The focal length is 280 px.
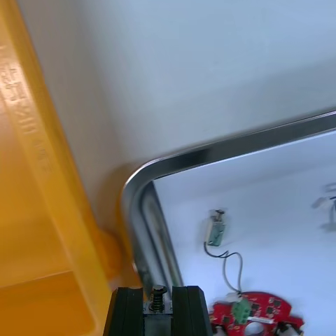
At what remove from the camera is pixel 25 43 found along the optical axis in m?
0.128

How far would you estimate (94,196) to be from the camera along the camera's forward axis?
0.213 meters

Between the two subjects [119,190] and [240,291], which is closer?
[119,190]

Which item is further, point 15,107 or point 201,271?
point 201,271

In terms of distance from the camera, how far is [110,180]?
8.26 inches

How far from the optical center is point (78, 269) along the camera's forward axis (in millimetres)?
152

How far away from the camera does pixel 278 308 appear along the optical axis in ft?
0.800

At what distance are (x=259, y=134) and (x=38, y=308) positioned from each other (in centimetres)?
20.0

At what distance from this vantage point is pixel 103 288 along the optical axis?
0.156 meters

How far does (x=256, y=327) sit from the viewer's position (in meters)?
0.247

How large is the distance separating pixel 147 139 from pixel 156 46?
64mm

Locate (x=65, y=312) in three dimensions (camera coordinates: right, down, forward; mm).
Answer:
(-72, 101, 189)

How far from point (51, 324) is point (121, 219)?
8.4 centimetres

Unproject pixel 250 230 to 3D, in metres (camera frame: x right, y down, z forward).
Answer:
(0.066, 0.051, 0.223)

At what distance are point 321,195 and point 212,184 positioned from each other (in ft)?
0.287

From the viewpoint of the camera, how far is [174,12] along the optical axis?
0.585ft

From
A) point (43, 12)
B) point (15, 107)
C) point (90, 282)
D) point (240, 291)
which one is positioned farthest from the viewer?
point (240, 291)
